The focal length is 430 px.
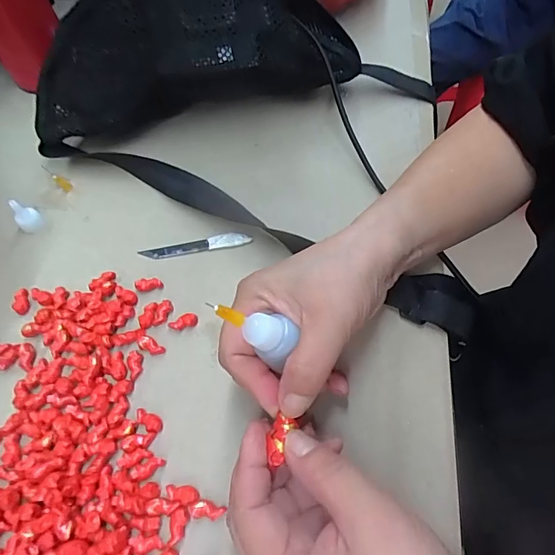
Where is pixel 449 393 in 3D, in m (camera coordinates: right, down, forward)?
(0.110, 0.073, 0.261)

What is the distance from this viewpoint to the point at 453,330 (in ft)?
0.916

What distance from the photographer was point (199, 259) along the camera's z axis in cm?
32.5

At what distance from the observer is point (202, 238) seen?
33.0 centimetres

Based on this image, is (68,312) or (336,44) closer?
(68,312)

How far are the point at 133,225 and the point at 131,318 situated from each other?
0.081 m

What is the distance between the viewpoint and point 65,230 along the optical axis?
13.91 inches

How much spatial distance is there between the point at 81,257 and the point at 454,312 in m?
0.275

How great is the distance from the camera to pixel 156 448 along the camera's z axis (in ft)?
0.860

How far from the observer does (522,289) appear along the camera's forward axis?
27.7cm

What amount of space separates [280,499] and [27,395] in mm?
169

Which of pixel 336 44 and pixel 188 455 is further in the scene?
pixel 336 44

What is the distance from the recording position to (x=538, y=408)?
0.203m

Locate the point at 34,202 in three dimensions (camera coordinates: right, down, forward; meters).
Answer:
(-0.194, -0.061, 0.370)

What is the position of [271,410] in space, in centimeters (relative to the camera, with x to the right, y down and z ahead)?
(-0.2, 6.7, 21.9)

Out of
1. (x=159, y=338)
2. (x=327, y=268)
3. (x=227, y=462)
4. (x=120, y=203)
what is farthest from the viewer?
(x=120, y=203)

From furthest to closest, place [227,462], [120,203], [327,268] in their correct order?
[120,203]
[227,462]
[327,268]

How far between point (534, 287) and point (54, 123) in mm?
379

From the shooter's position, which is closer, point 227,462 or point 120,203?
point 227,462

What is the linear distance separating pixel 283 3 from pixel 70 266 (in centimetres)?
26.3

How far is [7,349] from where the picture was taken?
0.979 feet

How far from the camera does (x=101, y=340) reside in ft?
0.955

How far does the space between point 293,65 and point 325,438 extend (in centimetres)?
28.6
